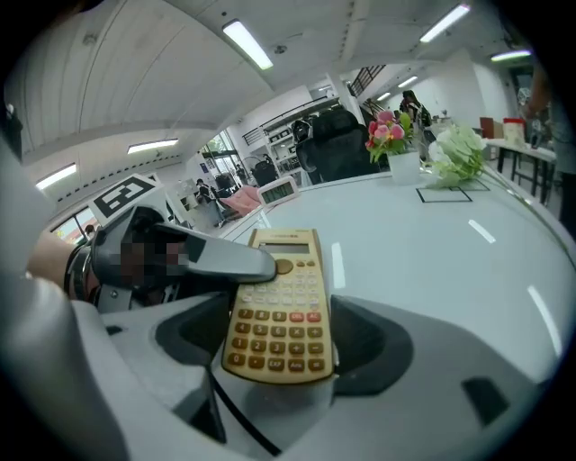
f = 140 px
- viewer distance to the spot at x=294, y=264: 10.9 centimeters
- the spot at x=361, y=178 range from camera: 36.4 centimeters
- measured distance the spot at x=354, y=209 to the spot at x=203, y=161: 543.6 centimeters
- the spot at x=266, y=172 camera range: 282.8 centimeters
